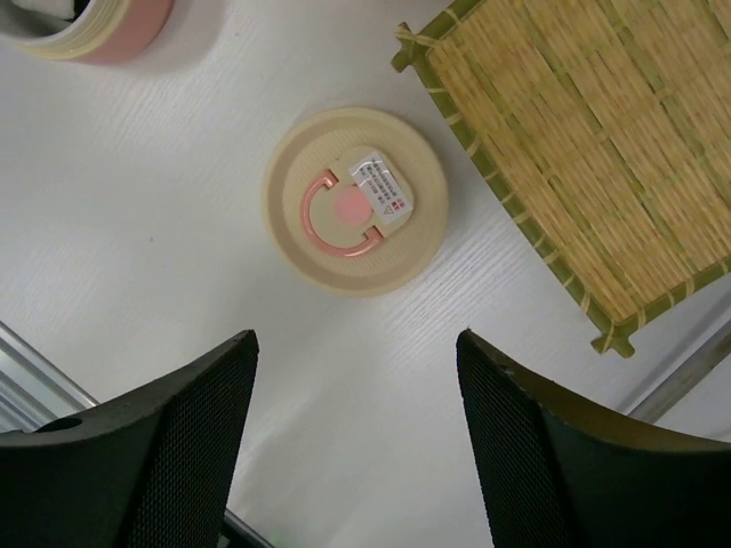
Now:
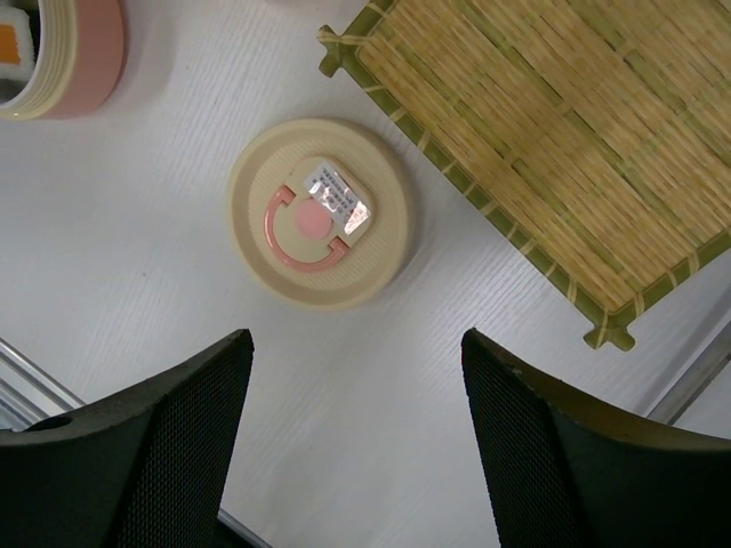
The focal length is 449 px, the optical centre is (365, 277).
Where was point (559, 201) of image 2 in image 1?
[584, 219]
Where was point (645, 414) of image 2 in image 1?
[628, 412]
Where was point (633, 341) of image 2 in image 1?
[633, 350]
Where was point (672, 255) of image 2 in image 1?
[672, 278]
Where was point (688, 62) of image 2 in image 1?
[712, 113]
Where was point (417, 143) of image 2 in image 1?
[467, 148]
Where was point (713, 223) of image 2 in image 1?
[709, 255]
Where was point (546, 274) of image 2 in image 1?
[564, 284]
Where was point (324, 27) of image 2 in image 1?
[403, 24]
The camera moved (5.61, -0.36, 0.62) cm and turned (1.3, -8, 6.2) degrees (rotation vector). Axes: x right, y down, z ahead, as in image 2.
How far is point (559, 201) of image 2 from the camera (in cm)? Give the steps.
Same point in image 1: (584, 219)
Lens distortion: small
Without the rotation = (584, 219) rotated by (-1.3, 8, -6.2) degrees = (659, 196)
Shift in x = 659 - 559 = 100 px
Pixels from centre = 659 - 365 = 294 px
Depth = (focal length · move right - pixels from centre · move ahead) / shift = (449 · 5.61 - 294 · 0.62) / 100 = (2518.89 - 182.28) / 100 = 2336.61 / 100 = 23.4 cm
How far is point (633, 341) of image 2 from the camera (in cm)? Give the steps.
Same point in image 1: (633, 350)
Lens distortion: small
Without the rotation = (633, 350) rotated by (-1.3, 8, -6.2) degrees = (735, 332)
Shift in x = 735 - 633 = 102 px
Pixels from centre = 735 - 365 = 370 px
Depth = (focal length · move right - pixels from centre · move ahead) / shift = (449 · 5.61 - 370 · 0.62) / 102 = (2518.89 - 229.4) / 102 = 2289.49 / 102 = 22.4 cm
